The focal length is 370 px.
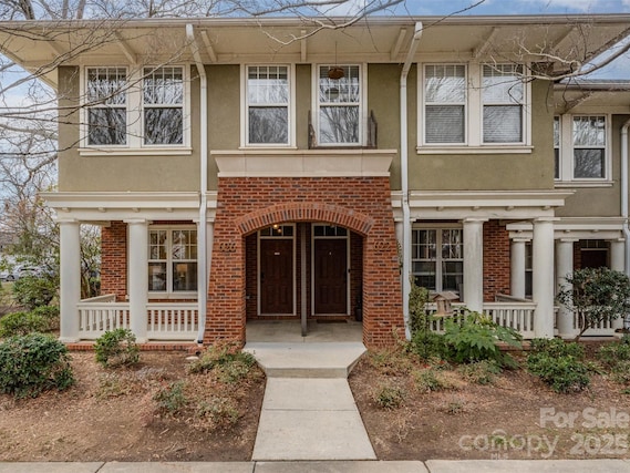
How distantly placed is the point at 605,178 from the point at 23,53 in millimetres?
13171

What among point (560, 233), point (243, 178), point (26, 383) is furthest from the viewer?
point (560, 233)

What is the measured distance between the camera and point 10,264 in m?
11.0

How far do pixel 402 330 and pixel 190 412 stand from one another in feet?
12.9

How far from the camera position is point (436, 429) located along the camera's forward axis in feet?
14.7

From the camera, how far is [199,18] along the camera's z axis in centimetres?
634

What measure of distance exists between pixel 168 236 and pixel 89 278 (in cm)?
413

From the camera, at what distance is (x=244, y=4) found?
18.9ft

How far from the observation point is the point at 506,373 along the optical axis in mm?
6225

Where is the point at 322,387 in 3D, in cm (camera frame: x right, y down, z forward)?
(11, 228, 555)

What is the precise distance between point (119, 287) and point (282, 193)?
5.40 metres

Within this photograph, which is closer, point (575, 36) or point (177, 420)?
point (177, 420)

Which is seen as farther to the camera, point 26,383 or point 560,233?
point 560,233

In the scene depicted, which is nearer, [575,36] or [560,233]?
[575,36]

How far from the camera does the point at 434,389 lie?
213 inches

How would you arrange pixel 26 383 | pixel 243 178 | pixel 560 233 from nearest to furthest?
pixel 26 383, pixel 243 178, pixel 560 233

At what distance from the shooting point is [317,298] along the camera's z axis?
31.3 feet

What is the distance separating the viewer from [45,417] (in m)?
4.56

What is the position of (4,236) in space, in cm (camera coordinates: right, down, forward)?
(-1325, 0, 1508)

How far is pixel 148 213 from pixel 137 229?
401 mm

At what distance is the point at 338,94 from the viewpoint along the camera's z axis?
750 cm

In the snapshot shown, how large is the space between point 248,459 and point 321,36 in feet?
22.3

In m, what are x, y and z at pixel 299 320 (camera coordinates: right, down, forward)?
(-0.40, 2.13, 9.27)
